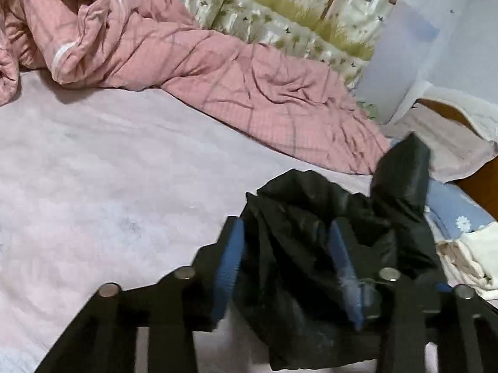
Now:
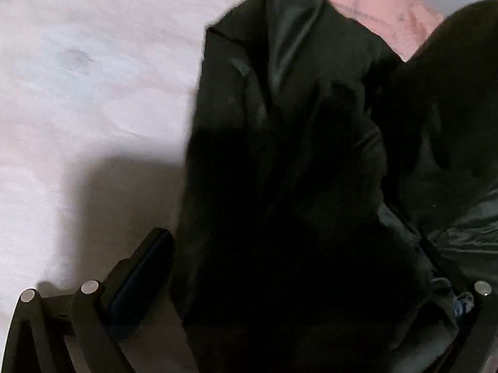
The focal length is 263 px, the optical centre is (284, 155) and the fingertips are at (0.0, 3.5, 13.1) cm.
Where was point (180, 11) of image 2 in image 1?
[176, 183]
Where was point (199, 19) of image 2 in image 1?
[189, 189]
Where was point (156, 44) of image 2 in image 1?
[170, 213]
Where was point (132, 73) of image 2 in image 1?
[165, 234]
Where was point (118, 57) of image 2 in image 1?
[153, 225]
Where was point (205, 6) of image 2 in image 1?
[191, 177]
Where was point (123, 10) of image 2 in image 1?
[141, 186]
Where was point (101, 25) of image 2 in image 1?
[132, 200]
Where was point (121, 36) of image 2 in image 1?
[149, 209]
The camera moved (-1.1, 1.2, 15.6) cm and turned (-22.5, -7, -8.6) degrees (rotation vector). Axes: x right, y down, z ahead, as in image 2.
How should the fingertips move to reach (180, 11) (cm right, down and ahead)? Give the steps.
In image 1: (176, 183)
Lens distortion: too large to triangulate
Depth by eye ≈ 20.0 cm
Right of the camera ≈ -9.4 cm
Down from the camera ≈ -13.1 cm
From the fingertips = (right, down, depth) − fingertips = (-9.4, -13.1, 20.0) − (0.0, 3.5, 13.1) = (-9.4, -16.6, 6.9) cm
Is that point where the fingertips would close? no
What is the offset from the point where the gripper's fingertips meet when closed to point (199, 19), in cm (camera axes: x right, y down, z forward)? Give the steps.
In image 1: (189, 189)
Lens distortion: too large to triangulate
Depth by eye ≈ 20.7 cm
Right of the camera ≈ -7.7 cm
Down from the camera ≈ -12.4 cm
From the fingertips = (right, down, depth) − fingertips = (-7.7, -12.4, 20.7) − (0.0, 3.5, 13.1) = (-7.7, -15.9, 7.6) cm
Is that point where the fingertips would close? no
